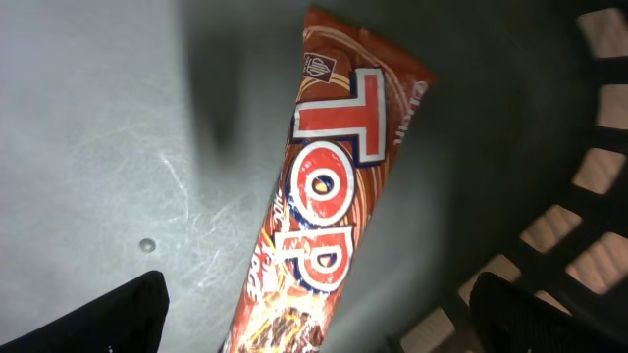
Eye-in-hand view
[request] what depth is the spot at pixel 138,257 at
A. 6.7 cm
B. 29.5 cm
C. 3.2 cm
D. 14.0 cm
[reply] D
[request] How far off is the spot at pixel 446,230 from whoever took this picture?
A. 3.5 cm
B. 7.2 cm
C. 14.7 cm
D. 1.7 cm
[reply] C
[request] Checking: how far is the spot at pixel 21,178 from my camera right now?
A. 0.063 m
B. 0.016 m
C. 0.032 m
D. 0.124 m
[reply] D
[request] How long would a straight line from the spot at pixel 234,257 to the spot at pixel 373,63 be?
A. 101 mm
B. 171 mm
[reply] A
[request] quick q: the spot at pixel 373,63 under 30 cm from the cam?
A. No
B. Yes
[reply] B
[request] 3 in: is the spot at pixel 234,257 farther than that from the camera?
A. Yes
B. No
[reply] A
